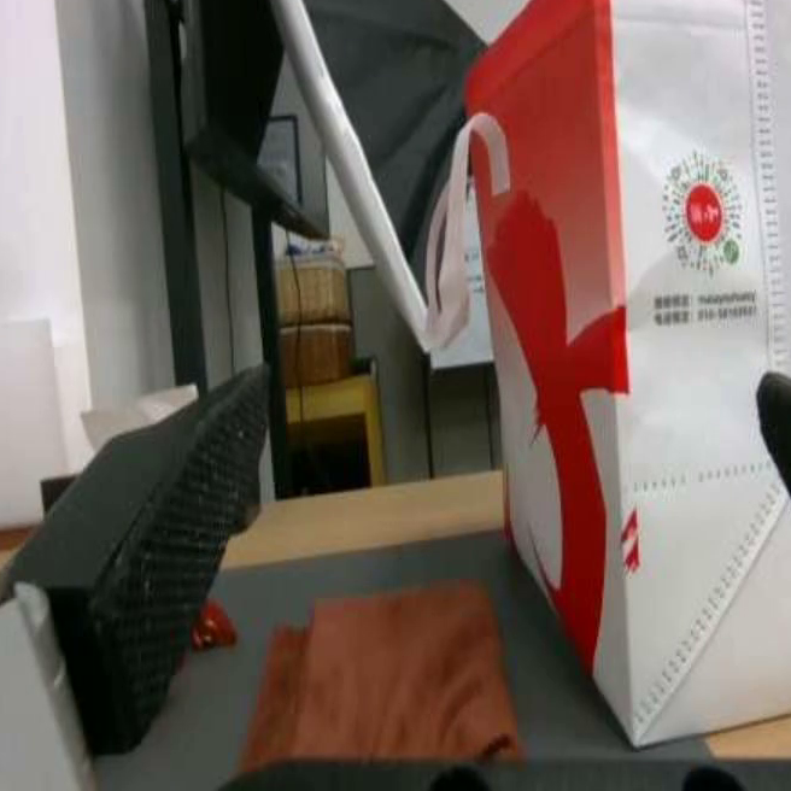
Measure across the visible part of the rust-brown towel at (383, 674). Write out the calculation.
Physical span ≈ 14.7 cm
Endpoints: (261, 680), (501, 669)
Span in the image = √((501 − 261)² + (680 − 669)²) = 240 px
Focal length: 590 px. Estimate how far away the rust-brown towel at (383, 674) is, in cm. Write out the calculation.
Distance from the camera = focal length × physical span / span in the image = 590 × 14.7 / 240 = 36.1 cm
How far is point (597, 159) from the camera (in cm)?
28.3
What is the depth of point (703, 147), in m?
0.290
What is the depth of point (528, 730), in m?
0.319
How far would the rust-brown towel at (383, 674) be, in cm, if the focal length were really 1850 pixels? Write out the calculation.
Distance from the camera = focal length × physical span / span in the image = 1850 × 14.7 / 240 = 113.3 cm
